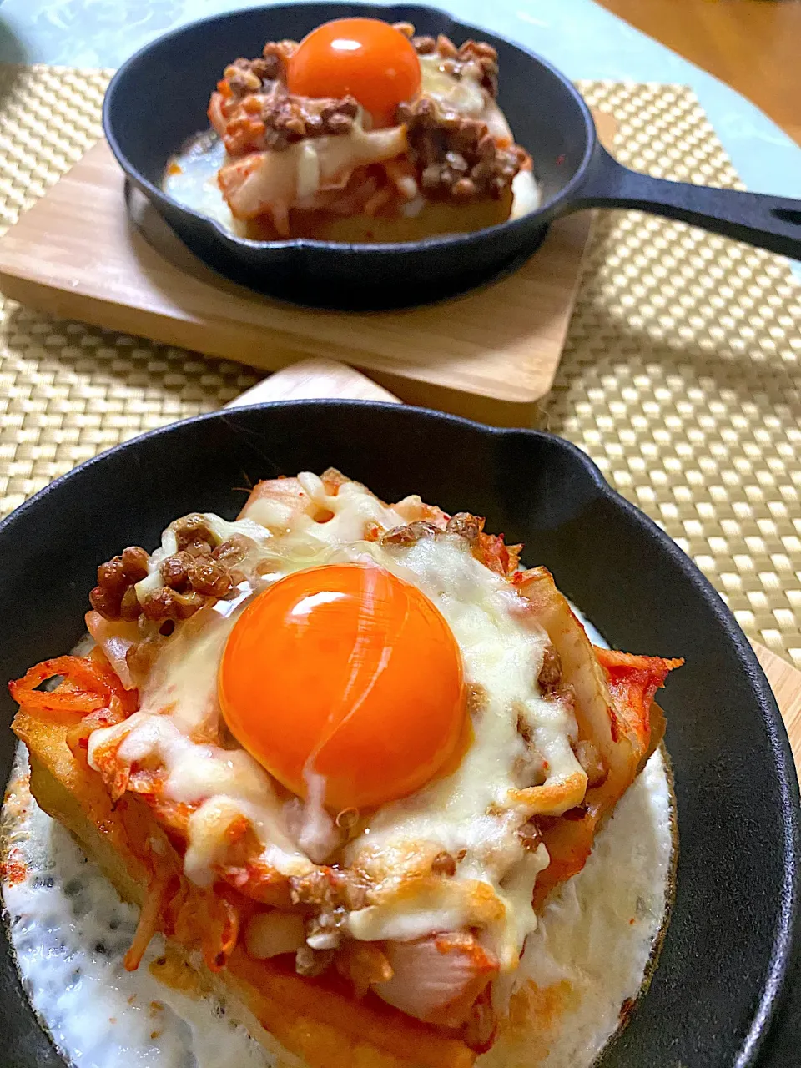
| width (the orange egg yolk at column 344, row 686) | 39mm |
| the melted cheese at column 400, row 824 real width | 83mm |
| camera range to the sliced kimchi piece at column 596, row 721 | 209mm |
| length (the food on skillet at column 357, row 140) | 98mm |
